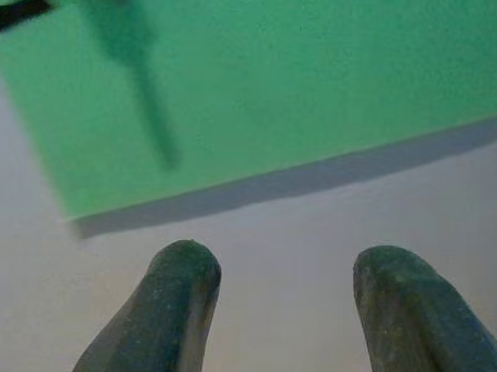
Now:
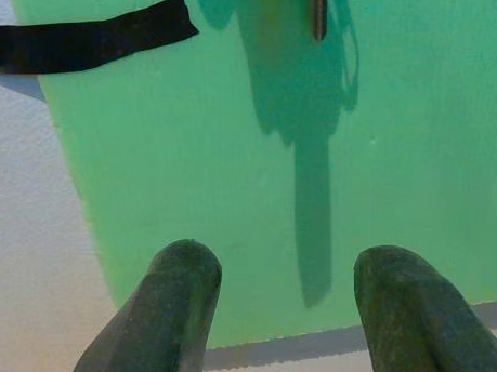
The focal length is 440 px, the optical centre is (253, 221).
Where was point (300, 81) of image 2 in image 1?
[122, 26]
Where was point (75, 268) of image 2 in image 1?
[21, 153]
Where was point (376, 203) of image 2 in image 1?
[190, 95]
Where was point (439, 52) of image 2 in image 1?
[198, 1]
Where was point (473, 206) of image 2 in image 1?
[254, 92]
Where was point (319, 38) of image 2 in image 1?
[124, 2]
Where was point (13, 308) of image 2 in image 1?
out of view
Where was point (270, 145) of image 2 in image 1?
[116, 64]
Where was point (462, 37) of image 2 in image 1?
out of view
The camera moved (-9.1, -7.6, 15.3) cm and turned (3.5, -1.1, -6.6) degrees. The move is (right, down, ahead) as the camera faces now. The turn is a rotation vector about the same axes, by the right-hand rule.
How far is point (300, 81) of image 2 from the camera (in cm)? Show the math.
In image 1: (122, 26)
Lens distortion: small
Without the rotation = (122, 26) rotated by (-3.5, 1.1, 6.6) degrees = (155, 45)
Parallax in x = 155 - 300 = -145 px
Pixels from centre = 155 - 253 = -98 px
Depth = (focal length * move right - pixels from centre * move ahead) / parallax = (440 * (-9.1) - (-98) * 15.3) / (-145) = (-4004 - (-1499.4)) / (-145) = -2504.6 / (-145) = 17.3 cm
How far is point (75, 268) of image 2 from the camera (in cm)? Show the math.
In image 1: (21, 153)
Lens distortion: small
Without the rotation = (21, 153) rotated by (-3.5, 1.1, 6.6) degrees = (41, 156)
Parallax in y = 156 - 268 = -112 px
Pixels from centre = 156 - 221 = -65 px
Depth = (focal length * move down - pixels from centre * move ahead) / parallax = (440 * (-7.6) - (-65) * 15.3) / (-112) = (-3344 - (-994.5)) / (-112) = -2349.5 / (-112) = 21.0 cm
